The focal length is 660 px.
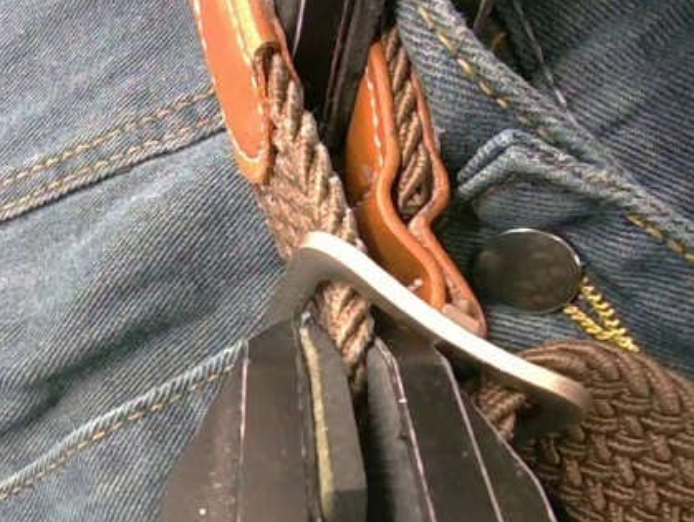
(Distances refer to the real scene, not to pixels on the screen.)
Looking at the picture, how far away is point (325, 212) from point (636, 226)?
4.1cm

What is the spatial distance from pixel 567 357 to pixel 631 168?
33 mm

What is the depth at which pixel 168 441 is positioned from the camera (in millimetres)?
104

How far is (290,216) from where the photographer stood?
0.305ft

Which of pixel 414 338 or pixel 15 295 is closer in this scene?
pixel 414 338

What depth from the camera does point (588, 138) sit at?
0.093m

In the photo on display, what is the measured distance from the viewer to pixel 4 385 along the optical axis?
0.113 metres

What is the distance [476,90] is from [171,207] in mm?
53

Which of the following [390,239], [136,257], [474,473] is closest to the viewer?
[474,473]

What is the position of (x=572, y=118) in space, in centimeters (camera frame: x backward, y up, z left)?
(-10.2, 2.1, -3.3)

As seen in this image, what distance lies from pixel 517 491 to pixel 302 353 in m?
0.029

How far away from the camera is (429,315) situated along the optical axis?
7.9 cm

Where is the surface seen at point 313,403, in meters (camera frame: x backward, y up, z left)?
(-0.072, -0.016, 0.004)

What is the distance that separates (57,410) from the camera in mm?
114

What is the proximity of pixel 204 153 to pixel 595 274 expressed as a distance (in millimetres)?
68

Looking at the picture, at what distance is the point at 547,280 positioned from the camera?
0.310 feet

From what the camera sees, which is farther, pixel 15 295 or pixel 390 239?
pixel 15 295

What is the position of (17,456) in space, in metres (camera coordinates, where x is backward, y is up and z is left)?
(-0.115, -0.036, 0.061)

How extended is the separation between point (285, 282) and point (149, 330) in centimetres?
3.3

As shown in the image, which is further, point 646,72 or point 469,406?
point 646,72

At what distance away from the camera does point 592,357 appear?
83 millimetres

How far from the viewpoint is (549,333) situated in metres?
0.094

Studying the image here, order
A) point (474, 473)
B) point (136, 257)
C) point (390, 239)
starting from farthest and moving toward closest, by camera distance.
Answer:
point (136, 257)
point (390, 239)
point (474, 473)
